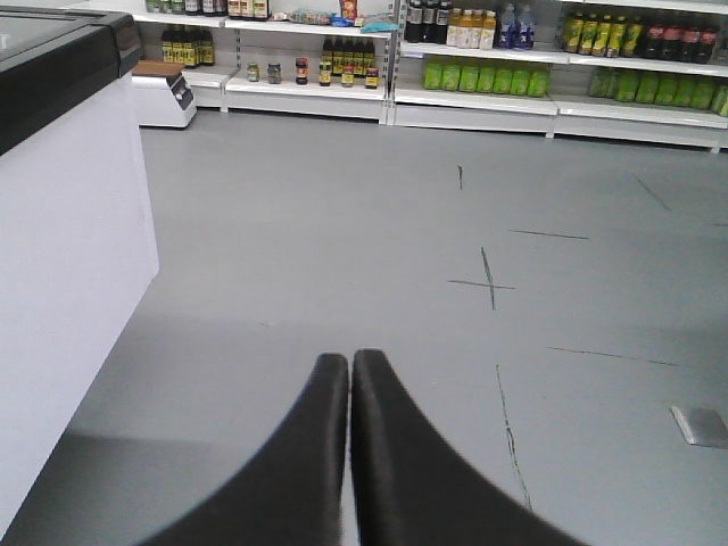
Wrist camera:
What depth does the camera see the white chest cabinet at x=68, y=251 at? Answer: Approximately 0.82 meters
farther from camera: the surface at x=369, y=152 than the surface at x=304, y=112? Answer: No
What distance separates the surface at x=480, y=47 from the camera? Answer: Approximately 3.09 meters
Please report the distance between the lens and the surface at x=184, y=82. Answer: Approximately 3.07 meters
